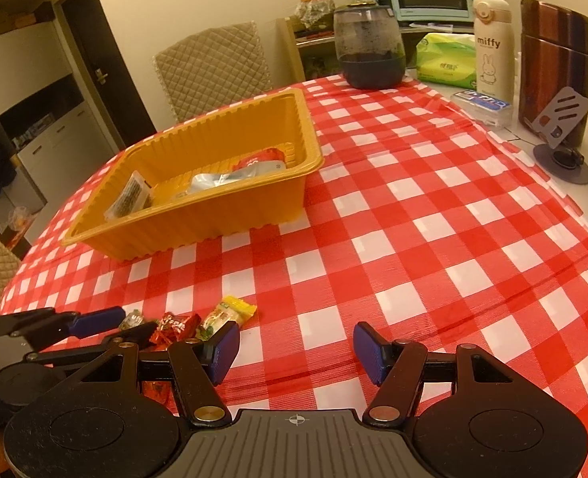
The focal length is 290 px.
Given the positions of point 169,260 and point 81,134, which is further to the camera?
point 81,134

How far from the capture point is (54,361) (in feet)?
0.395

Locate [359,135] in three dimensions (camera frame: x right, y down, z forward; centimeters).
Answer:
(8.3, -13.3, 35.9)

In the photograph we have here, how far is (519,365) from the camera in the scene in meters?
0.129

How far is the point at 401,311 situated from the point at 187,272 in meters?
0.185

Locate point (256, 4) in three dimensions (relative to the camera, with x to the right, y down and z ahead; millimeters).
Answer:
(-169, -1046, 1018)

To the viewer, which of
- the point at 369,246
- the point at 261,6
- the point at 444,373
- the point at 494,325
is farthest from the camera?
the point at 261,6

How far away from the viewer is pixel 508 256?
185mm

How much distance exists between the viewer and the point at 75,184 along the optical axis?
6.859ft

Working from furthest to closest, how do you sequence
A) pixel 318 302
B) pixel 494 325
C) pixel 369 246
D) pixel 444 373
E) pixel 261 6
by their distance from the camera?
pixel 261 6 > pixel 369 246 > pixel 318 302 > pixel 494 325 > pixel 444 373

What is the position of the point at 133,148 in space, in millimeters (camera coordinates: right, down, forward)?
(-239, -138, 386)

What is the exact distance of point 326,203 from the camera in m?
0.278

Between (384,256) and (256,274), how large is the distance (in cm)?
10.1

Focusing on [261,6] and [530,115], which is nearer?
[530,115]

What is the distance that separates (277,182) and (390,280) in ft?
0.362

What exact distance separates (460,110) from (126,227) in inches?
16.94

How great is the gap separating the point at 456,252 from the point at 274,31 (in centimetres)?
133.3

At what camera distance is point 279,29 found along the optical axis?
42.51 inches

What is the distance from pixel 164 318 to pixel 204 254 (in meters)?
0.080

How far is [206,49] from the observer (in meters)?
0.969

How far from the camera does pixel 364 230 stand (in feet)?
0.796

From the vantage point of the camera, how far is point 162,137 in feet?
1.240

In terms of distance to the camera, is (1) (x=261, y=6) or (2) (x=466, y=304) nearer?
(2) (x=466, y=304)
